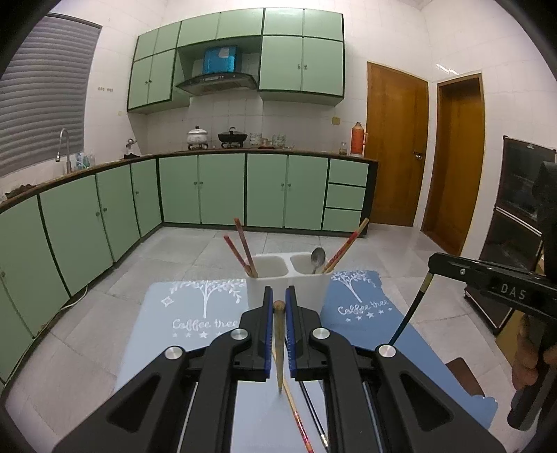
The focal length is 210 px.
Query: Tell me the distance from the viewpoint to the spot at 167,228.
Result: about 2.07 m
Query: Tell me the distance from the viewpoint to the spot at 164,86.
Result: about 1.56 m
Query: Tell me the distance from the viewpoint to the spot at 145,260.
Result: about 1.46 m
Query: Tell me the distance from the viewpoint to the spot at 321,74.
Result: about 1.50 m
Query: Tell me the distance from the viewpoint to the spot at 133,108.
Result: about 1.65 m
Query: Tell me the distance from the viewpoint to the spot at 384,302.
Result: about 0.45 m
Query: Depth to the spot at 170,228, please.
Result: about 2.07 m
Query: Q: distance between the spot at 164,86 and the spot at 321,74?
Result: about 1.57 m
